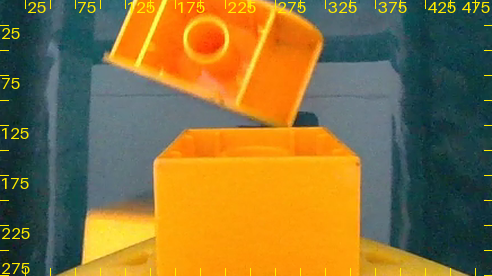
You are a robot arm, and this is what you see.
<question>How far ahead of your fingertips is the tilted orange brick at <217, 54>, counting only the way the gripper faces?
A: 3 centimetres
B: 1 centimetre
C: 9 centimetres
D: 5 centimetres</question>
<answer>D: 5 centimetres</answer>
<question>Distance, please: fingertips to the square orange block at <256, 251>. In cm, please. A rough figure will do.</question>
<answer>3 centimetres.</answer>
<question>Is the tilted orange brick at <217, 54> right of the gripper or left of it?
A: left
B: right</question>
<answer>A: left</answer>
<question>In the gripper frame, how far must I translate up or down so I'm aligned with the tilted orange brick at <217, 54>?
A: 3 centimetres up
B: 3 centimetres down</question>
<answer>A: 3 centimetres up</answer>
